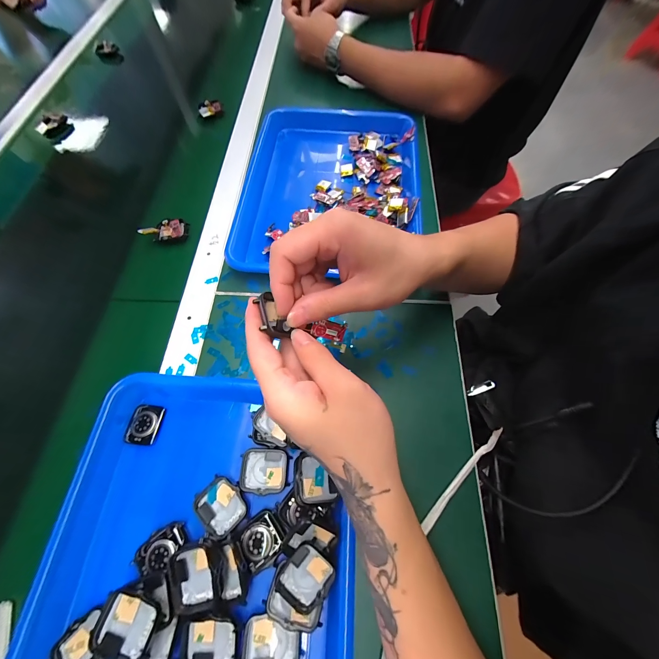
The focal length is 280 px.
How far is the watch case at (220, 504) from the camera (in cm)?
25.4
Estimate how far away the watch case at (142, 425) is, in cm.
28.6
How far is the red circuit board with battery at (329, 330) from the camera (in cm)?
22.0
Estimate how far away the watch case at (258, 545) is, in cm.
24.1
